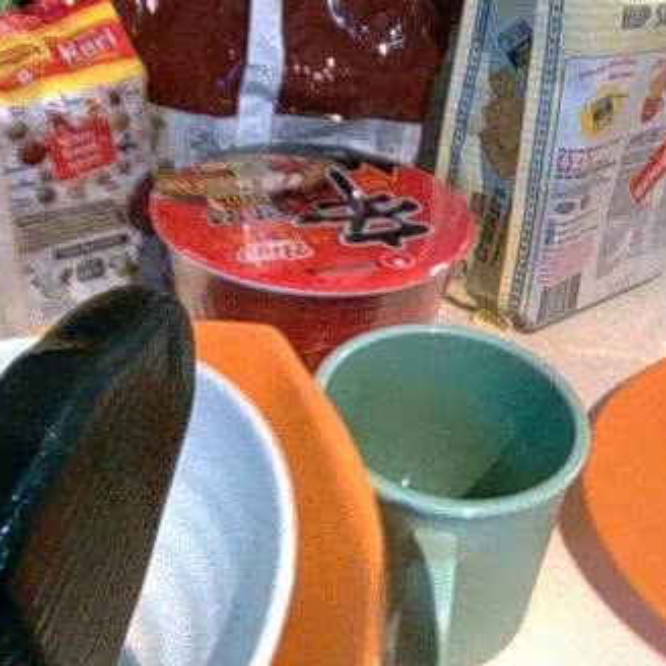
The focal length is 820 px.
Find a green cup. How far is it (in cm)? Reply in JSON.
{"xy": [453, 445], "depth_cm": 29.7}
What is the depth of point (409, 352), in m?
0.285
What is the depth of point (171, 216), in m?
0.325
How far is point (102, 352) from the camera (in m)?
0.077
